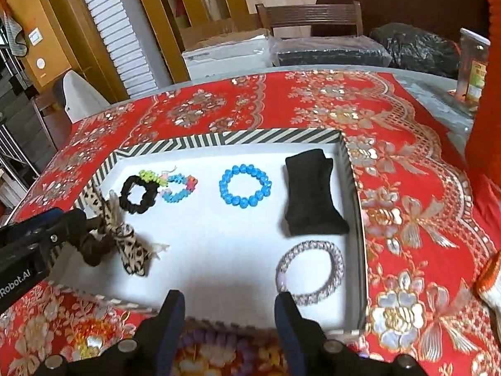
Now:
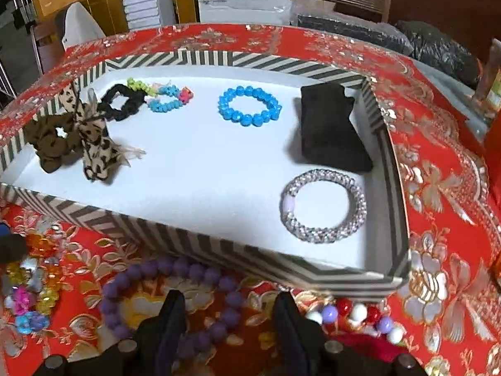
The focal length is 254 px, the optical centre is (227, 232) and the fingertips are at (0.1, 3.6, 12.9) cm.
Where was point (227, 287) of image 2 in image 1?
[243, 347]
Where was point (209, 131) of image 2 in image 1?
[215, 217]
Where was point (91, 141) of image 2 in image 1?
[124, 242]
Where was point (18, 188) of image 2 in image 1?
[75, 289]
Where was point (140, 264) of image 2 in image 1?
[182, 336]
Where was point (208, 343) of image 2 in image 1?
out of view
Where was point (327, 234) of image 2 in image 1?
[310, 299]
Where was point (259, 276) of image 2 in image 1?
[263, 338]
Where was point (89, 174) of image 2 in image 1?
[129, 270]
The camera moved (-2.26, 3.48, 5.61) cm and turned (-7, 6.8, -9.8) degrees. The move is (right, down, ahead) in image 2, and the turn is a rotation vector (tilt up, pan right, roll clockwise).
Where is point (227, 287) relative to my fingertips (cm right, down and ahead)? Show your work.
Match in image 1: (243, 347)
Lens distortion: small
With the camera's turn undone = (243, 347) rotated by (7, -6.8, 9.8) degrees = (196, 310)
Shift in x = 196 - 227 = -31 px
Pixels from centre = 196 - 227 = -31 px
Depth = (focal length * move right - pixels from centre * move ahead) / shift = (254 * (-2.26) - (-31) * 5.61) / (-31) = (-574.04 - (-173.91)) / (-31) = -400.13 / (-31) = 12.9 cm
Right of the camera = (x - centre x) * depth / focal length = (227 - 227) * 12.9 / 254 = 0.0 cm
Down from the camera = (y - centre y) * depth / focal length = (287 - 232) * 12.9 / 254 = 2.8 cm
From the fingertips = (right, down, depth) - fingertips = (0.0, 2.8, 12.9) - (0.1, 3.6, 12.9) = (-0.1, -0.8, 0.0) cm
Between the fingers? yes
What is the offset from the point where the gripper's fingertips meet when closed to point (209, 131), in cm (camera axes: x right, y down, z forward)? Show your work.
Match in image 1: (215, 217)
Lens distortion: too large to triangulate
Depth by eye ~ 20.2 cm
Right of the camera ~ -1.5 cm
Down from the camera ~ -8.5 cm
From the fingertips = (right, down, depth) - fingertips = (-1.5, -8.5, 20.2) - (0.1, 3.6, 12.9) = (-1.6, -12.1, 7.3) cm
Between the fingers? no
